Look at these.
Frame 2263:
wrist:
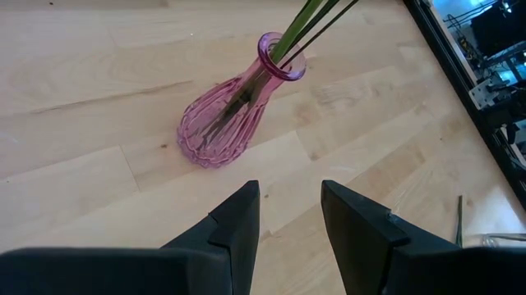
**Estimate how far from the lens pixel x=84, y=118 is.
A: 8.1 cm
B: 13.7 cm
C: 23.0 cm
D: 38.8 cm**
C

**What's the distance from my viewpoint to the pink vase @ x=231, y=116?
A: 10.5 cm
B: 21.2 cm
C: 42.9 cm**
B

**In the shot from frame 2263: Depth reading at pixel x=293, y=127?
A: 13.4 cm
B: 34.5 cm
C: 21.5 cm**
B

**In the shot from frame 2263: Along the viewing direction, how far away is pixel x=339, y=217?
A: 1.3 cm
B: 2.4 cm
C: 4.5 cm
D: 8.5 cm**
D

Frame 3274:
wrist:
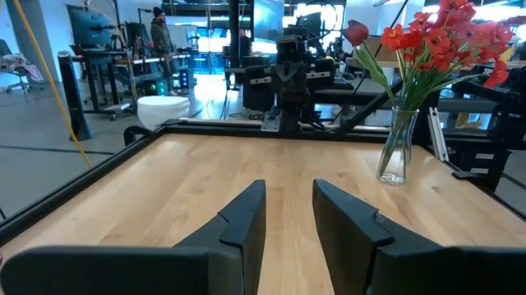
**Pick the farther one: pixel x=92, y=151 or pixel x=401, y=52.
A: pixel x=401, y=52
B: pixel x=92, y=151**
B

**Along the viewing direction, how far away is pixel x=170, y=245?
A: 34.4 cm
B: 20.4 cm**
A

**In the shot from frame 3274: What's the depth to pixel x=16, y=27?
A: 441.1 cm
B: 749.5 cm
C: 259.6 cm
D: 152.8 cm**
A

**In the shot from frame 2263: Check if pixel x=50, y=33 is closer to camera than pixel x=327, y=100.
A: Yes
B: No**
A

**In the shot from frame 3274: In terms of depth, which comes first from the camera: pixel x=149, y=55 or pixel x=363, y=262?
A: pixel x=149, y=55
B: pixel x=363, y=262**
B

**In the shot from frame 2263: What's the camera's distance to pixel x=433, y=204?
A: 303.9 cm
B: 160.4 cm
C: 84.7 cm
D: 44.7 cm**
D

